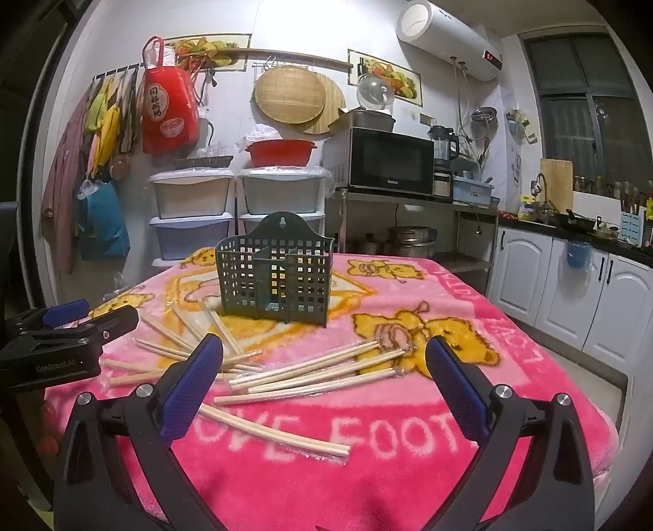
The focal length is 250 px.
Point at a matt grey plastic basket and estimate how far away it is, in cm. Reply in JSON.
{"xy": [273, 271], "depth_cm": 35.6}
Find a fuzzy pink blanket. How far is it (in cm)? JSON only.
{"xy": [411, 452], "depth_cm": 15.2}
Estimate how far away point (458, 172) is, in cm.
131.7
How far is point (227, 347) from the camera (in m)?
0.297
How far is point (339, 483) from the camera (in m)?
0.128
